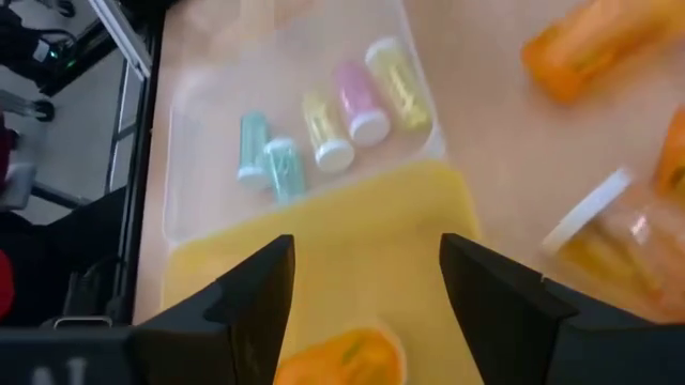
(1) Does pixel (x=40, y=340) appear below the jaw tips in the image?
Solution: yes
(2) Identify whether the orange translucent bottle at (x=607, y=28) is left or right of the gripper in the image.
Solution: right
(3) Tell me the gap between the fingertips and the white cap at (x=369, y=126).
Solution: roughly 0.13 m
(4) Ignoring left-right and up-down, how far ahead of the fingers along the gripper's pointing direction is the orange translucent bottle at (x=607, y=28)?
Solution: roughly 0.08 m
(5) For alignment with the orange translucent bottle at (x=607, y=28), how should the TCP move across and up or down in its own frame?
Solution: right by 0.11 m, then up by 0.07 m
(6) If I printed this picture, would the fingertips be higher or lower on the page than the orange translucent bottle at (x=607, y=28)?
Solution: lower
